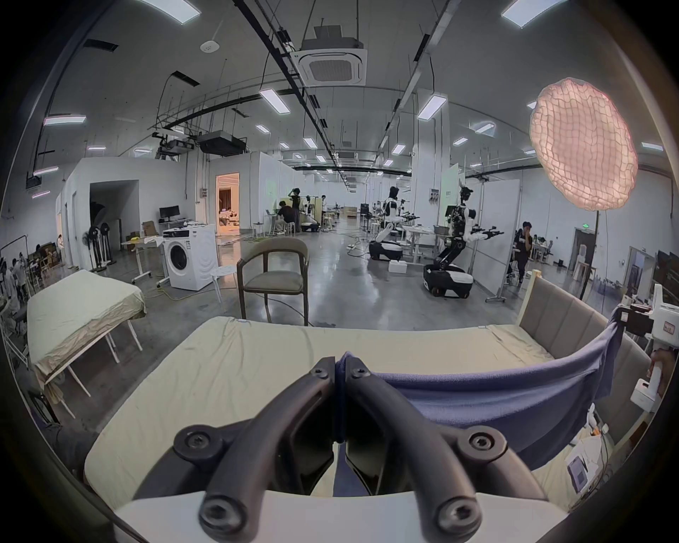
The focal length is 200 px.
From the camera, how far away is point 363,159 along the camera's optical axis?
7.321 metres

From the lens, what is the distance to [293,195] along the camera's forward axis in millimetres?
6517

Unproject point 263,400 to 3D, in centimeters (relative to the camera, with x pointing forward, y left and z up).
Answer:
(56.5, 26.1, -43.9)

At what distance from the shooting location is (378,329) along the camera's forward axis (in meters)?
1.839

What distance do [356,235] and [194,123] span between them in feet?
23.892

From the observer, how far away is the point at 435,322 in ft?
6.364

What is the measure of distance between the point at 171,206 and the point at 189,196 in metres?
0.822

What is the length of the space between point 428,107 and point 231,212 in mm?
7182

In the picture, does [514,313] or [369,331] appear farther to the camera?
[514,313]

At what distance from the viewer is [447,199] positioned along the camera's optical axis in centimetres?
356.6

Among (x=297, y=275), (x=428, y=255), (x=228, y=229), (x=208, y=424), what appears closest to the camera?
(x=208, y=424)

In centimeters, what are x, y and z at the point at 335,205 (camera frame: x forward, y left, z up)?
(746.8, 15.9, 255.3)

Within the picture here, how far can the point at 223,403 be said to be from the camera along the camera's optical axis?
0.513 metres

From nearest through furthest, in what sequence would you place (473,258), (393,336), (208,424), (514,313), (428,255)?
(208,424) < (393,336) < (514,313) < (473,258) < (428,255)

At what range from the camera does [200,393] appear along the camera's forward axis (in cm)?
52.5

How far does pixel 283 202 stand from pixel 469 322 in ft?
21.120

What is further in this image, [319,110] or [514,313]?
[319,110]

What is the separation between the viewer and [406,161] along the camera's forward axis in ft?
22.171

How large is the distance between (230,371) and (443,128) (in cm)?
714.2

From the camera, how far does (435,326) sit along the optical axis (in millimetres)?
1871

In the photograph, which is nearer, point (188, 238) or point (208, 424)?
point (208, 424)

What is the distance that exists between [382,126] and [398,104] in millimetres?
2096

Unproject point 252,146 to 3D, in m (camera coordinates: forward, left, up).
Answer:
(6.375, 3.431, 4.937)
